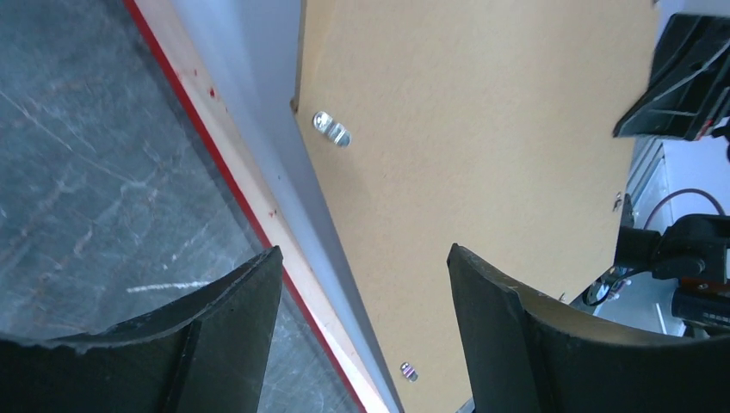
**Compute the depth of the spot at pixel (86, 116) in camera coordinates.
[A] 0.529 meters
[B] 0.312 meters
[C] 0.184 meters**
C

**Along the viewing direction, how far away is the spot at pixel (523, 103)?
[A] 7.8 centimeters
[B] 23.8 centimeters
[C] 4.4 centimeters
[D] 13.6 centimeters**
B

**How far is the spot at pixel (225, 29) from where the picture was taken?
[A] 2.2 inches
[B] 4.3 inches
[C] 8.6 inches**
C

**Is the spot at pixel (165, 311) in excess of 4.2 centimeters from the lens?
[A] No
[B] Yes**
B

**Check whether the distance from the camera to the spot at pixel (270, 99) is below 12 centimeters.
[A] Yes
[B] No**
B

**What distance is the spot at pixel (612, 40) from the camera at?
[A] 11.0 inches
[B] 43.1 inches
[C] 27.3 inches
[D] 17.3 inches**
A

